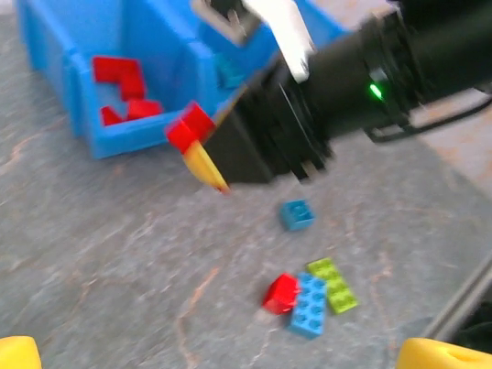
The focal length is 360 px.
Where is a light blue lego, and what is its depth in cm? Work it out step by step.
Location: (307, 316)
Opposite edges: (304, 336), (315, 278)
Size in the image = √((315 − 304)² + (336 − 278)²) = 59 px
True size ≈ 6.4 cm
Distance from the camera = focal length × true size / size in the image = 360 × 6.4 / 59 = 39.1 cm
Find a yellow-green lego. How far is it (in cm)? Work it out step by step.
Location: (342, 299)
Opposite edges: (317, 260), (347, 309)
Size in the image = √((347 − 317)² + (309 − 260)²) = 57 px
True size ≈ 6.3 cm
Distance from the camera = focal length × true size / size in the image = 360 × 6.3 / 57 = 39.8 cm
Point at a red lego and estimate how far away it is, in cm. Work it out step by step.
Location: (283, 292)
Opposite edges: (274, 313), (292, 277)
Size in the image = √((292 − 274)² + (313 − 277)²) = 40 px
True size ≈ 4.2 cm
Distance from the camera = focal length × true size / size in the image = 360 × 4.2 / 40 = 37.8 cm
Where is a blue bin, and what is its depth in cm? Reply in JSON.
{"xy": [177, 49], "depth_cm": 44.3}
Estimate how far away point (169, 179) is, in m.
0.44
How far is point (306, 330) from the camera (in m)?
0.36
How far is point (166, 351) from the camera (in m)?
0.33
